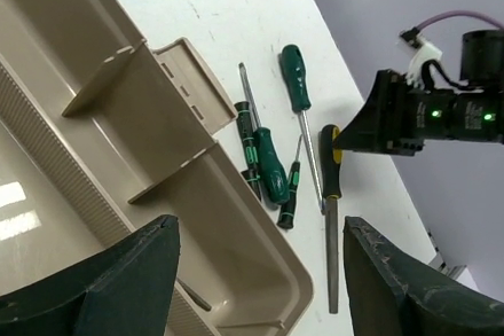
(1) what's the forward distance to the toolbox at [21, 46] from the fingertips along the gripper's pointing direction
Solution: About 0.268 metres.
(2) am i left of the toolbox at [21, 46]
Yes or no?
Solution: no
